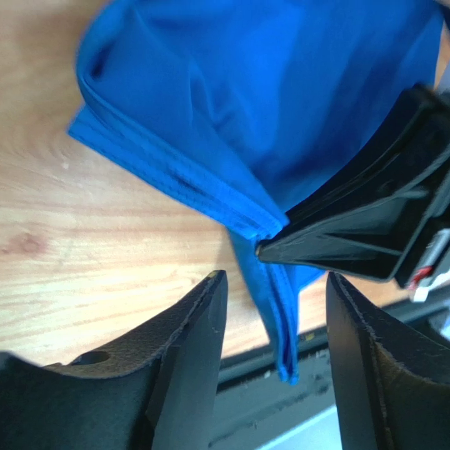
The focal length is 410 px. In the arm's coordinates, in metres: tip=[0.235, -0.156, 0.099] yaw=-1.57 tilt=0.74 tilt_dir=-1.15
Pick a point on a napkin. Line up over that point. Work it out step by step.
Napkin: at (248, 103)
Where the gripper would land: (160, 186)
Offset right in the image ≈ 0.055 m
Offset up in the image ≈ 0.033 m
Image right, in the arm's axes = (cos(yaw), sin(yaw)) = (cos(-1.57), sin(-1.57)) = (0.001, -1.000)
Image up, in the arm's axes = (-sin(yaw), cos(yaw)) = (1.000, 0.001)
Move = offset right * image right + offset up * image up = 0.055 * (0.001, -1.000) + 0.033 * (1.000, 0.001) = (0.033, -0.055) m
Target = tip + move = (0.235, -0.156) + (0.033, -0.055) = (0.268, -0.211) m
Length of the move = sqrt(0.033^2 + (-0.055)^2) = 0.064 m
Already lined up (within 0.02 m)? 0.064 >= 0.02, so no
